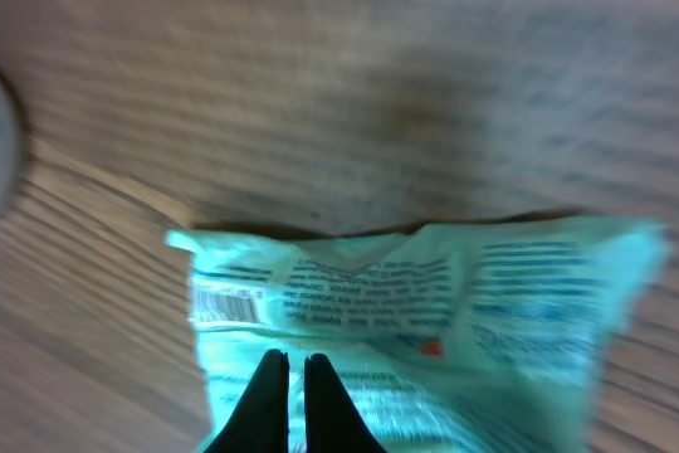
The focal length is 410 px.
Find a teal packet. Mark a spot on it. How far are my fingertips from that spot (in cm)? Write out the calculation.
Where the fingertips would meet: pixel (306, 375), depth ≈ 9.5 cm
Teal packet: pixel (463, 316), depth ≈ 11.7 cm
Ahead = object depth − fingertip depth = 11.7 − 9.5 = 2.2 cm
Right of the fingertips ≈ 4.5 cm
Down from the fingertips ≈ -0.9 cm
Distance = √(ahead² + right² + down²) = √(2.2² + 4.5² + (-0.9)²) = 5.1 cm
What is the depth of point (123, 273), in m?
0.15
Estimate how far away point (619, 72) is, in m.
0.10
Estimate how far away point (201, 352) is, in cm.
14.1
